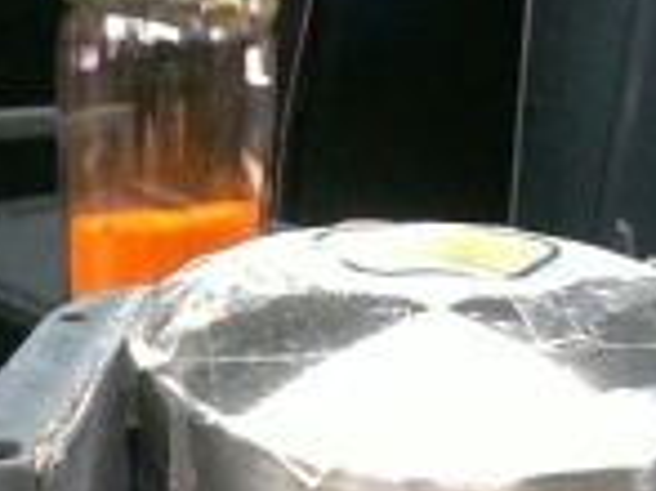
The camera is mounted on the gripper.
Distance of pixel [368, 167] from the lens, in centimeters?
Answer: Looks like 143.6 cm.
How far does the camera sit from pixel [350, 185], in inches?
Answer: About 57.1 in.
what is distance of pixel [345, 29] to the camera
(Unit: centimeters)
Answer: That's 139.4 cm.
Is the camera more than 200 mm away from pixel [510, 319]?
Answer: Nope
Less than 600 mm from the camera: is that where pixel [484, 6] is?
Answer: Nope
